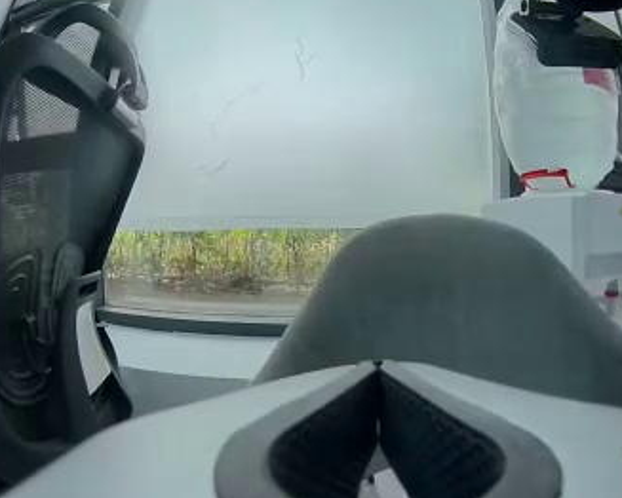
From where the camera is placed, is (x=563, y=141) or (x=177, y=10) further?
(x=177, y=10)

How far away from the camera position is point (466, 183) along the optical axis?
3.281 feet

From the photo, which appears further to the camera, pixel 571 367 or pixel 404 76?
pixel 404 76

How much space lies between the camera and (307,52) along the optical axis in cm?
98.2

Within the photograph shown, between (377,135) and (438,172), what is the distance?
0.278 m

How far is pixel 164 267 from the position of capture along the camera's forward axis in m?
1.152

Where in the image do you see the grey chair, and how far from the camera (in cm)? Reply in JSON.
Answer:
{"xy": [466, 293], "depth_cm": 27.1}

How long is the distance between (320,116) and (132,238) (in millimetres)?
908

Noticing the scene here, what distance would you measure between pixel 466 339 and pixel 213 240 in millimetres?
1015

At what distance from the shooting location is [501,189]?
0.931 metres

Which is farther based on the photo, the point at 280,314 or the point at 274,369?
the point at 280,314

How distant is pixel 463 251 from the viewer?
27.9 cm

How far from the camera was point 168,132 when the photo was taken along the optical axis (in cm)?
105.6

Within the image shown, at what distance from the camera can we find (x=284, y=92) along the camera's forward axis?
100.7cm

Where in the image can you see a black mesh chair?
(38, 244)

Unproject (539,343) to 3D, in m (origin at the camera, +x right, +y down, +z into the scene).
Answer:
(0.236, 0.108, 0.240)

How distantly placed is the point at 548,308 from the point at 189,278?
46.30 inches

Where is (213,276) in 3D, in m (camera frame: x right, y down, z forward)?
(-0.384, 0.111, 1.143)

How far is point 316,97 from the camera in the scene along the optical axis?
1.001m
